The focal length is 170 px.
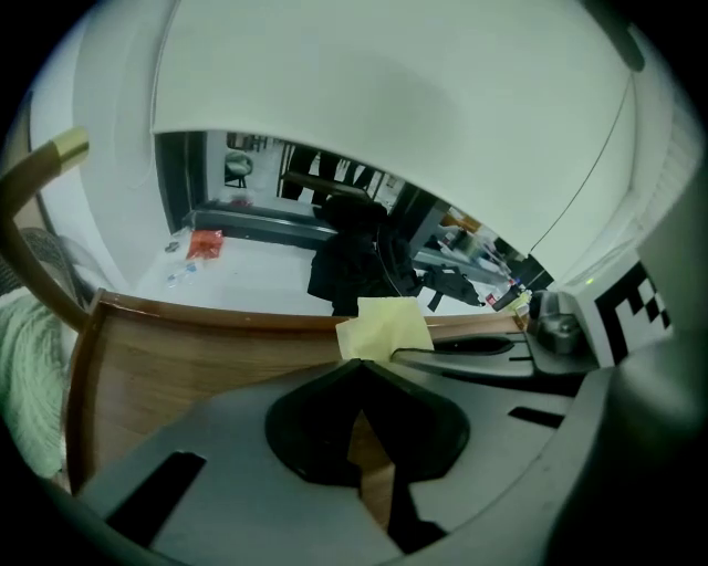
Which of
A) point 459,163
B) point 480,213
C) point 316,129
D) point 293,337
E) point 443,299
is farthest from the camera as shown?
point 443,299

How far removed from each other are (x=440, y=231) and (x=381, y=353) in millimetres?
1348

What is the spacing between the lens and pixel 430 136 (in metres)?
0.314

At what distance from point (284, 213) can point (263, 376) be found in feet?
2.276

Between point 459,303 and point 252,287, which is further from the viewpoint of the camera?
point 459,303

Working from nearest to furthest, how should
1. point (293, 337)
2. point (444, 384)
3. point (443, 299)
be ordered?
point (444, 384) < point (293, 337) < point (443, 299)

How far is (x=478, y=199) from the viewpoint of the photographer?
46.0 centimetres

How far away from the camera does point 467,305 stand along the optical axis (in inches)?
31.29

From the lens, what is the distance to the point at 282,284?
18.62 inches

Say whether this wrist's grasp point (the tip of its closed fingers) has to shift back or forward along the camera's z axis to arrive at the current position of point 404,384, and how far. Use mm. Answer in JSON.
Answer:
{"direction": "back", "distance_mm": 41}

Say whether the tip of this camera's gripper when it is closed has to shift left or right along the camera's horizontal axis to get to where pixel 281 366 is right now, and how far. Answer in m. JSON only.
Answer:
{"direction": "left", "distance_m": 0.062}

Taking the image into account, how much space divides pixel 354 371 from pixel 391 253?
1.655 ft

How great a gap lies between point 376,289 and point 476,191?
46.2cm

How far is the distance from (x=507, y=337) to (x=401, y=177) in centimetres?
42.4

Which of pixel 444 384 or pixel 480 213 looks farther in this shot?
pixel 480 213

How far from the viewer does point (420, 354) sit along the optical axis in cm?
11.0

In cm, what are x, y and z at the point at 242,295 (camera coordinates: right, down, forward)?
(-31.3, 4.5, 40.0)

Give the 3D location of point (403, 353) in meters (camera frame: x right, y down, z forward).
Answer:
(0.035, 0.057, 0.121)

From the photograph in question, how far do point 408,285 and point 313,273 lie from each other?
35.7 centimetres

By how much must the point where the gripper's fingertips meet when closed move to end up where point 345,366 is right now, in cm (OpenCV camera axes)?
(-1.6, 0.0, -1.5)

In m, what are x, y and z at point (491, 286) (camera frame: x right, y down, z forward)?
(1.051, 0.061, 1.110)

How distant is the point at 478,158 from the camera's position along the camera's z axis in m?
0.357

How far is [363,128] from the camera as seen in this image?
0.960 ft

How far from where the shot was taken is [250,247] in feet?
1.685

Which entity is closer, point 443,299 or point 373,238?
point 373,238

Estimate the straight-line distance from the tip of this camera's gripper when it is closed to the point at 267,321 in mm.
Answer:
76

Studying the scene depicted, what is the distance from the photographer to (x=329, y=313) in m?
0.469
